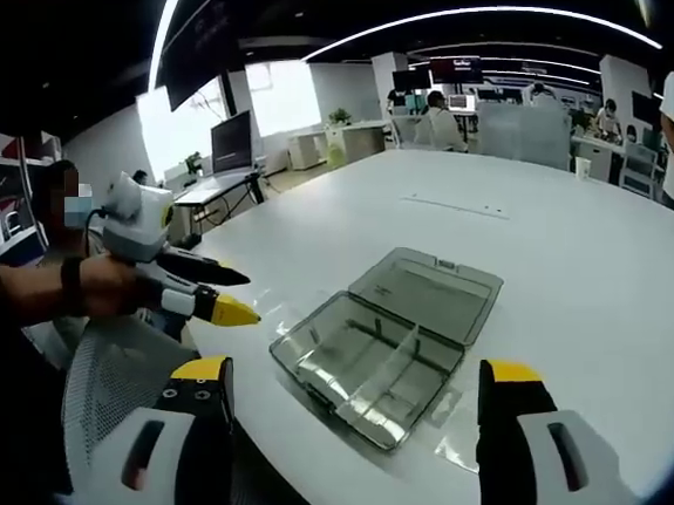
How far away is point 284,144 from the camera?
181.03 inches

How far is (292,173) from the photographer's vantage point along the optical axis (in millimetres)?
4507

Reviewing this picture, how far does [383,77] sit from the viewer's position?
4830 mm

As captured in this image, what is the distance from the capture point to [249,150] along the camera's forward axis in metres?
0.815

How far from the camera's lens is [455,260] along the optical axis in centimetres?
36.7

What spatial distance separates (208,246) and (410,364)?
608 millimetres

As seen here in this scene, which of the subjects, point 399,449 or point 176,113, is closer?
point 399,449

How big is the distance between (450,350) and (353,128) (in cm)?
407.2

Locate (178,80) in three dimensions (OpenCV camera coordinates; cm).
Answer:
(-68.8, -73.0, 69.8)

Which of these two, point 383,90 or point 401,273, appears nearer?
point 401,273

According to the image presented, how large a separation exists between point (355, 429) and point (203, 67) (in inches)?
41.34

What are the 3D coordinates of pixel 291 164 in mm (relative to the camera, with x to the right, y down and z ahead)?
(-933, -1772, 4726)

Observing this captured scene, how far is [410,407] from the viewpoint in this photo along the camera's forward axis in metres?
0.196

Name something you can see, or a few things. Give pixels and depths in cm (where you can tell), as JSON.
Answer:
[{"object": "table", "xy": [586, 259]}, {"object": "thin partition", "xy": [404, 343], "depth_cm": 21.2}, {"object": "box", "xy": [378, 343], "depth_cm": 27.3}, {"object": "mesh chair", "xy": [111, 376]}]

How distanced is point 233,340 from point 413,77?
4.264 m

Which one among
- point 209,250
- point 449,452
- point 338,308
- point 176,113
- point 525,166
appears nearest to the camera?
point 449,452

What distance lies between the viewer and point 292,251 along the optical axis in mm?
504

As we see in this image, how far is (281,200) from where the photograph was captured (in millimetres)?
822
